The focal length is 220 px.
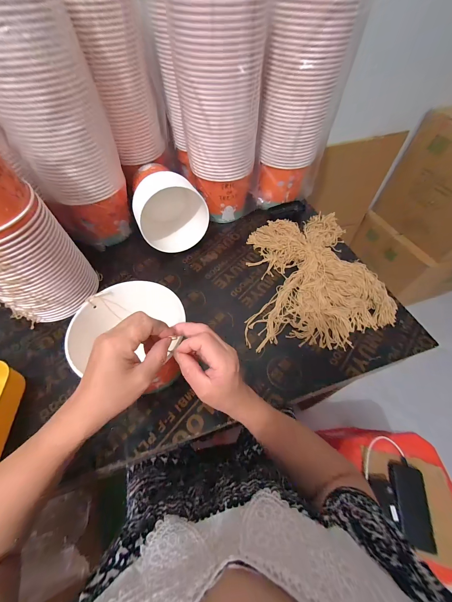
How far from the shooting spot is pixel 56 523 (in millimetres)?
491

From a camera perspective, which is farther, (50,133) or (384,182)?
(384,182)

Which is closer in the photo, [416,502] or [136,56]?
[136,56]

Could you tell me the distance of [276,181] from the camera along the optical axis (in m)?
0.626

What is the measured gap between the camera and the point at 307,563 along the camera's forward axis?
19.3 centimetres

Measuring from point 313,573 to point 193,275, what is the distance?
49.4cm

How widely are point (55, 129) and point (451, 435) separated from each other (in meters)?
1.989

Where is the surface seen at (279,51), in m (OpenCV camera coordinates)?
(0.104, -0.482, 0.433)

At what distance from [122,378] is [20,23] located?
1.570 feet

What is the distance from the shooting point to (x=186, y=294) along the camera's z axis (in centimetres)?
52.0

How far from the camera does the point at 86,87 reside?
38.7cm

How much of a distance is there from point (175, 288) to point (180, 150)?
0.447 metres

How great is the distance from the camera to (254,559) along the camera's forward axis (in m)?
0.194

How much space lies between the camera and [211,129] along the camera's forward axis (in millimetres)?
465

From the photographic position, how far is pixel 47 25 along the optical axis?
1.019 ft

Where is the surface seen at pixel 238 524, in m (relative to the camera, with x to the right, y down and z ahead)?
(0.013, 0.234, 0.235)

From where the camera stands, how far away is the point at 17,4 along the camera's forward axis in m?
0.286

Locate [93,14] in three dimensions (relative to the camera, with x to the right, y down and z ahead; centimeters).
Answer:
(-22.9, -49.6, 38.8)

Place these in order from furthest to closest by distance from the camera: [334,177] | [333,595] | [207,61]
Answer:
1. [334,177]
2. [207,61]
3. [333,595]

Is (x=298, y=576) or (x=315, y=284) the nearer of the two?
(x=298, y=576)

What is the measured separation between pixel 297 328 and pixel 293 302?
0.065 metres

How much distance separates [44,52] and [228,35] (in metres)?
0.278

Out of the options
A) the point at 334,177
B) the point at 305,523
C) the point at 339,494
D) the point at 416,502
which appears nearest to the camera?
the point at 305,523
